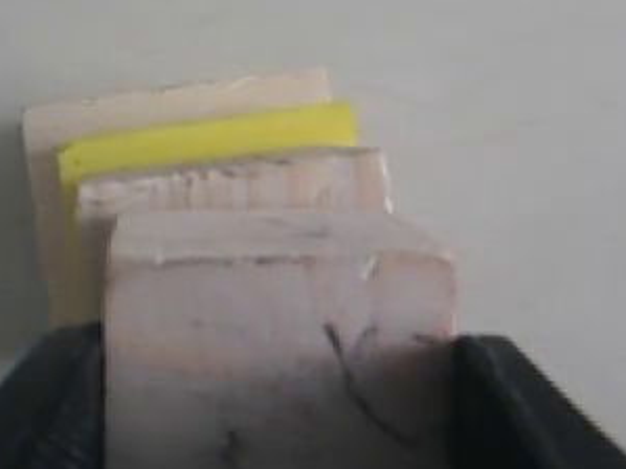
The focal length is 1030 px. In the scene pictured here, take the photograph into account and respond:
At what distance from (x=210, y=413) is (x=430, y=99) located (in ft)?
0.89

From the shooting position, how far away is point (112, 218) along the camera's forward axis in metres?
0.15

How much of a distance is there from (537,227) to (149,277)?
0.901 ft

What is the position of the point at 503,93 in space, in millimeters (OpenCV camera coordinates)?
(67, -49, 360)

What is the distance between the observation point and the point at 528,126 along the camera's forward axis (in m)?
0.36

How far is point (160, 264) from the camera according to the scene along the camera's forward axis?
0.356 ft

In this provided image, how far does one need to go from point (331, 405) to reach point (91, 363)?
0.085 ft

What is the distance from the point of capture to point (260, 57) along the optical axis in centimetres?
34.5

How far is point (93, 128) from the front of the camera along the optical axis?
0.847 ft

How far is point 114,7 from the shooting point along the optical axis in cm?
33.5

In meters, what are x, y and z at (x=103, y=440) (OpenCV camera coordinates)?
(-0.022, 0.021, 0.110)

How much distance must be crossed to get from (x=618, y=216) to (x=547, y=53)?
0.06m

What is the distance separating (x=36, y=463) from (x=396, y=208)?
0.28m

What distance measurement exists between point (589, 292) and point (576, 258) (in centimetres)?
1.3

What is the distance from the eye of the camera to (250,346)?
0.11 meters

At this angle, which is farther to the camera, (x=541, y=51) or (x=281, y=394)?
(x=541, y=51)

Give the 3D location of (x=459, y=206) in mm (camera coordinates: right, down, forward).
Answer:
(51, -10, 360)

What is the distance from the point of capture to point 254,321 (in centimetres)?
11.0

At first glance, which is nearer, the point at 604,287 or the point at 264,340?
the point at 264,340

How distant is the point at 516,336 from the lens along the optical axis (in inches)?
14.48

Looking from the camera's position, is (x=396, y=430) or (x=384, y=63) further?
(x=384, y=63)
